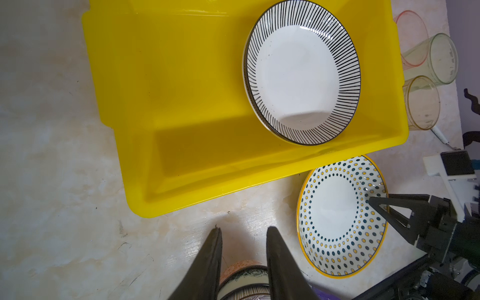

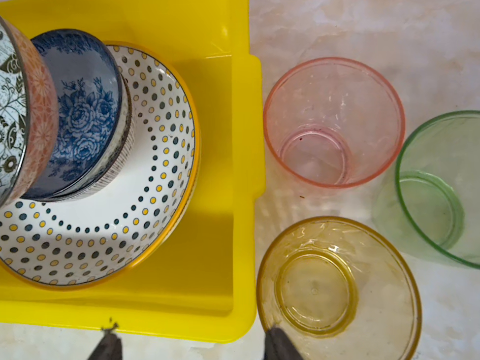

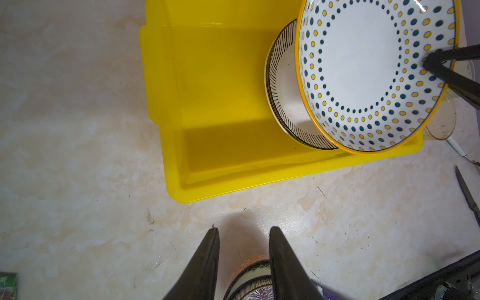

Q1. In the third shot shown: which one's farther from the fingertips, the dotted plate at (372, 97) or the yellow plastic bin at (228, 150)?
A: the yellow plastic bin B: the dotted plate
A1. B

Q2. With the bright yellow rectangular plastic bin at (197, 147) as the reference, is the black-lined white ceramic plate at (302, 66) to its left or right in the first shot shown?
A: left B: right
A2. B

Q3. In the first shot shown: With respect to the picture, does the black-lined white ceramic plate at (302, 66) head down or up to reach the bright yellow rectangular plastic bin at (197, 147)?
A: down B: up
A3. A

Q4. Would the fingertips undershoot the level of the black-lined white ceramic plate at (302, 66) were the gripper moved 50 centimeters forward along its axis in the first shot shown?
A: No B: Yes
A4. A

